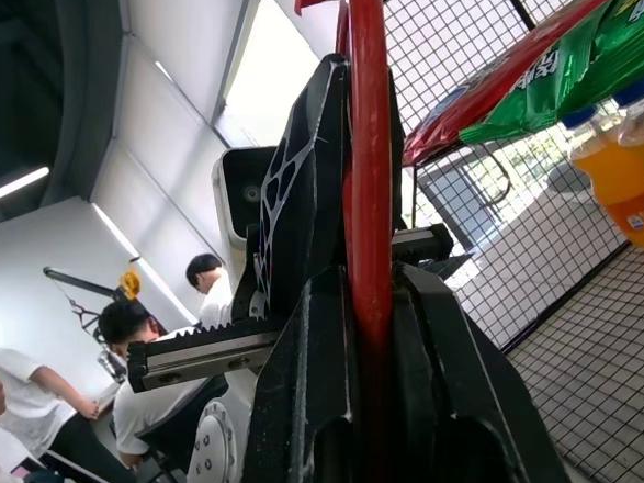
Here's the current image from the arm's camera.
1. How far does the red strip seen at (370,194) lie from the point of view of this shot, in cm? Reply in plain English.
From the viewpoint of this photo, the red strip seen at (370,194) is 7.2 centimeters away.
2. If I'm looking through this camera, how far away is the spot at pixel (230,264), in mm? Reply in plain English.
The distance between the lens and the spot at pixel (230,264) is 172 millimeters.
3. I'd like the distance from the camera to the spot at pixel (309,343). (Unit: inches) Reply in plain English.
From where the picture was taken, the spot at pixel (309,343) is about 2.5 inches away.
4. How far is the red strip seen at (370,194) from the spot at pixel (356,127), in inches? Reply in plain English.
Going straight from the red strip seen at (370,194) to the spot at pixel (356,127) covers 0.5 inches.
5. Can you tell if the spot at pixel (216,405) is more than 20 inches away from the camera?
nope
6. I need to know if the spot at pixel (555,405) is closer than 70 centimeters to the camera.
yep
